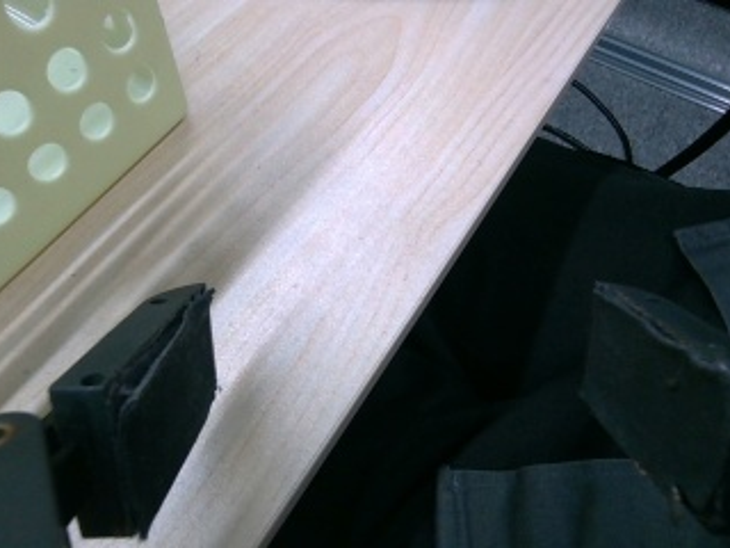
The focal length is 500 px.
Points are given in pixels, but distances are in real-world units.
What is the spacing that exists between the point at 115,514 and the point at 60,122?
89mm

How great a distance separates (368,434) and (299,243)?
119 mm

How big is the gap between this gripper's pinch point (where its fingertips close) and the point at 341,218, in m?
0.035

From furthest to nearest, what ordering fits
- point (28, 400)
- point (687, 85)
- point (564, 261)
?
point (687, 85) > point (564, 261) > point (28, 400)

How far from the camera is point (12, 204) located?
0.365ft

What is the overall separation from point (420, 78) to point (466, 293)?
0.471 feet

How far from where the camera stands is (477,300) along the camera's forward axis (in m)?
0.275

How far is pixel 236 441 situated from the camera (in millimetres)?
109

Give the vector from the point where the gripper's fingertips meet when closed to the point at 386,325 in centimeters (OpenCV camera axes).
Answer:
(-0.3, 0.5, 0.9)

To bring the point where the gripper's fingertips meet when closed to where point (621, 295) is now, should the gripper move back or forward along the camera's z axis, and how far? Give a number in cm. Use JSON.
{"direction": "back", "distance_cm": 2.6}

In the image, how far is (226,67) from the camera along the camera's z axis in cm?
15.9

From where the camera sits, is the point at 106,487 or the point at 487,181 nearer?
the point at 106,487

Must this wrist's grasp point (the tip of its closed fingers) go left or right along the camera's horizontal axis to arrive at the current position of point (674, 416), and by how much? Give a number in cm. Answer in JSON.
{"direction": "right", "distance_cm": 3.6}

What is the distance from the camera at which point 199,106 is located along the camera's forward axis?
0.151m

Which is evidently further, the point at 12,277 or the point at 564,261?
the point at 564,261

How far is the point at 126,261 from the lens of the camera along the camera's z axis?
0.415 ft

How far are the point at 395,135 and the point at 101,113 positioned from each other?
80 mm

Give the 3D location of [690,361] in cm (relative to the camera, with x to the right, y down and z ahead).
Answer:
(4.5, 1.2, 6.9)

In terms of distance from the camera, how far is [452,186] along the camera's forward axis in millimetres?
143

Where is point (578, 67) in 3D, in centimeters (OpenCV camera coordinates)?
(7.3, -7.1, 16.9)

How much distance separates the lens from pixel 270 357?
0.386 ft

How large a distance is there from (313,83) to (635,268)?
0.630 ft

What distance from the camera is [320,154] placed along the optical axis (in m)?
0.145

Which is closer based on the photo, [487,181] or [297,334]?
[297,334]

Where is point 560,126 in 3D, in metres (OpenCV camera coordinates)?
(0.453, -0.342, 1.149)

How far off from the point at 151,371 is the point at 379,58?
0.133 metres

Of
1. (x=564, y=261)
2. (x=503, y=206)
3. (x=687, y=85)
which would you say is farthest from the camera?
(x=687, y=85)
